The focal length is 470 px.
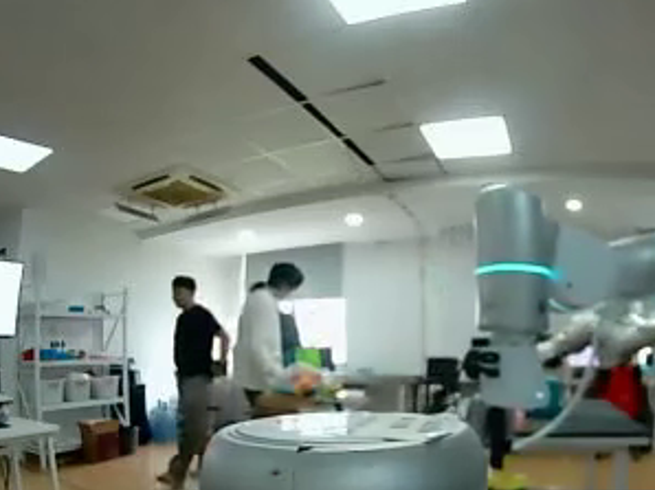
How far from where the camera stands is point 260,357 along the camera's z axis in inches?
94.69

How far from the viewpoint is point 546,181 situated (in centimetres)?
378.4

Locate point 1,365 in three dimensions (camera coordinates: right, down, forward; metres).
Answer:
(-3.462, 1.009, 3.922)

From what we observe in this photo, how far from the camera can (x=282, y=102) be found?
9.770 ft

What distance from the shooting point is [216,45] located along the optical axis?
232.8cm

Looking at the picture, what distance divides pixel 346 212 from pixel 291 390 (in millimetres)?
2810

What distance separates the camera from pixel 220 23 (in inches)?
84.57

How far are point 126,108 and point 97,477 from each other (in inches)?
111.33

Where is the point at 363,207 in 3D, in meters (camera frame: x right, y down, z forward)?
(0.365, -0.389, 4.780)

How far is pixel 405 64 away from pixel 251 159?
1706mm

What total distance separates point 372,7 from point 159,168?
8.114ft

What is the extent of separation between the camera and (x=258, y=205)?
4.854 m

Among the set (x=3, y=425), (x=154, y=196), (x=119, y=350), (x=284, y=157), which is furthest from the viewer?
(x=119, y=350)

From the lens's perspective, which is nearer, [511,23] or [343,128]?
[511,23]

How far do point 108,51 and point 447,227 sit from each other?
390.3cm

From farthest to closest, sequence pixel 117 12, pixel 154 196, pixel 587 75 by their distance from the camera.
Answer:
pixel 154 196 → pixel 587 75 → pixel 117 12

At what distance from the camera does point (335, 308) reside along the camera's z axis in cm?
536.4

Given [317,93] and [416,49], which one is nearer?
[416,49]

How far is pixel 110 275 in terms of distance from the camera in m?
4.917

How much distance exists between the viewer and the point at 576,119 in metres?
2.920

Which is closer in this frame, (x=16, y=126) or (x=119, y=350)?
(x=16, y=126)

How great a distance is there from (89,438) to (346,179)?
135.50 inches

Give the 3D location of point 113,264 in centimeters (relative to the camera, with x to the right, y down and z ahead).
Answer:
(-244.5, 11.4, 496.7)
